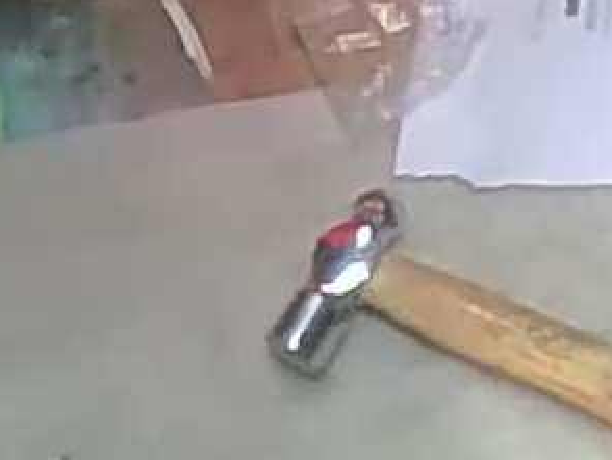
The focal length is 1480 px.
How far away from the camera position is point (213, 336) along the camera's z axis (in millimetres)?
465

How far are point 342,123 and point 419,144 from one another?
2.8 centimetres

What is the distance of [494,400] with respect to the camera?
44.5 cm

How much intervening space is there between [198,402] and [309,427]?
3.5cm

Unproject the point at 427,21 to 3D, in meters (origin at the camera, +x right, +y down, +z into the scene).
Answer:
(0.041, -0.070, 0.496)

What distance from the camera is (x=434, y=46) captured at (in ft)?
1.616

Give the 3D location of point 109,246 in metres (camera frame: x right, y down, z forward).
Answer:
(-0.062, 0.005, 0.479)

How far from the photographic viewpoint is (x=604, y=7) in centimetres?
49.6

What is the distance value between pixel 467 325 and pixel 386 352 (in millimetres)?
31

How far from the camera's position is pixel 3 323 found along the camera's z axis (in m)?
0.473

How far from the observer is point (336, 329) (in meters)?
0.455

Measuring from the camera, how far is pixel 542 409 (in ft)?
1.446

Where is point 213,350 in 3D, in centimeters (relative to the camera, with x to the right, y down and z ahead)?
(-2.8, 3.7, 46.3)

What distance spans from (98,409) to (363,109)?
12.8 centimetres

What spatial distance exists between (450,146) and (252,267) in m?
0.075

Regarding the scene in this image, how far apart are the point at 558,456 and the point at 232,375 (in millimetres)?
103

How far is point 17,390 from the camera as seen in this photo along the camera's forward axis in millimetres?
462

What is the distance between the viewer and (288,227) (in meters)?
0.475
